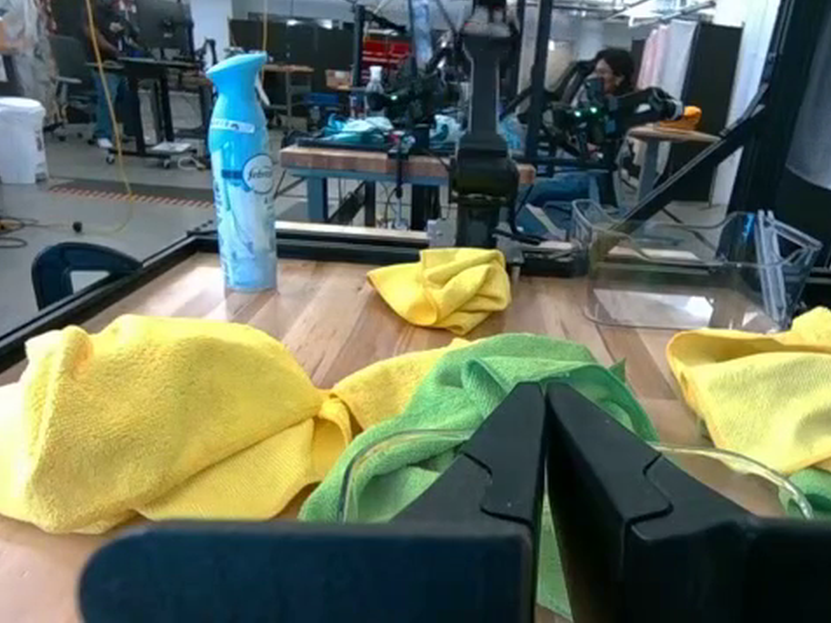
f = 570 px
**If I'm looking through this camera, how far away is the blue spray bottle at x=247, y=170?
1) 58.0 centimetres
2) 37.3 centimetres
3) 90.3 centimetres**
1)

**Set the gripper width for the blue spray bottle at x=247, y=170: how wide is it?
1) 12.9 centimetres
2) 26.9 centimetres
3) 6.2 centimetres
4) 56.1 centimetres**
3)

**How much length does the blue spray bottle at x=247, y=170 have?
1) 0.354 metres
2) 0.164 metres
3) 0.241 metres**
3)

